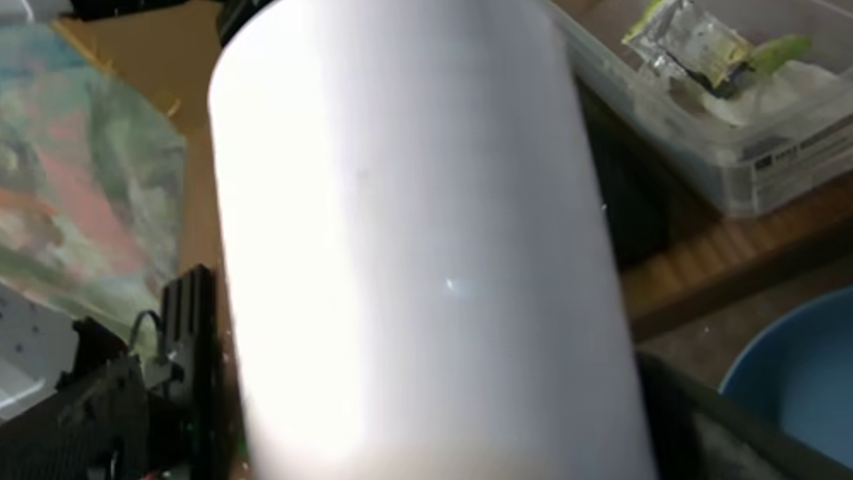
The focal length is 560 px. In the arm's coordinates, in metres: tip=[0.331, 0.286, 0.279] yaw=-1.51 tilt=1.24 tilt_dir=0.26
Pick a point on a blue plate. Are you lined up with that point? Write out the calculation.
Blue plate: at (824, 374)
Going straight down, the gripper lands at: (367, 402)
Offset right in the image ≈ 0.108 m
Offset up in the image ≈ 0.088 m
Image right, in the arm's axes = (cos(yaw), sin(yaw)) = (cos(-1.51), sin(-1.51)) = (0.061, -0.998)
Image up, in the arm's axes = (-sin(yaw), cos(yaw)) = (0.998, 0.061)
Move = offset right × image right + offset up × image up = 0.108 × (0.061, -0.998) + 0.088 × (0.998, 0.061) = (0.094, -0.102) m
Target = tip + move = (0.331, 0.286) + (0.094, -0.102) = (0.425, 0.184) m
Length of the move = √(0.094² + (-0.102)²) = 0.139 m
Lined up (within 0.02 m)? 0.139 ≥ 0.02, so no
